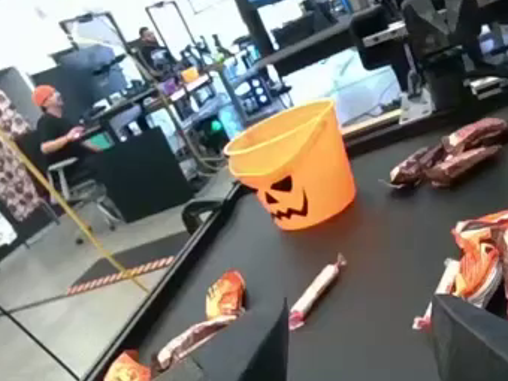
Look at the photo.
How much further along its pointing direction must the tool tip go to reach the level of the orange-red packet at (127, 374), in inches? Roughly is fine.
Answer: 10 in
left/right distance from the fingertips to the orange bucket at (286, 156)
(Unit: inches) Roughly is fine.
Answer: 2 in to the left
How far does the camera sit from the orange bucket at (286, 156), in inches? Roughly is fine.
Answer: 21 in
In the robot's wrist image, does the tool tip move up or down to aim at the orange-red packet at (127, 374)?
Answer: down
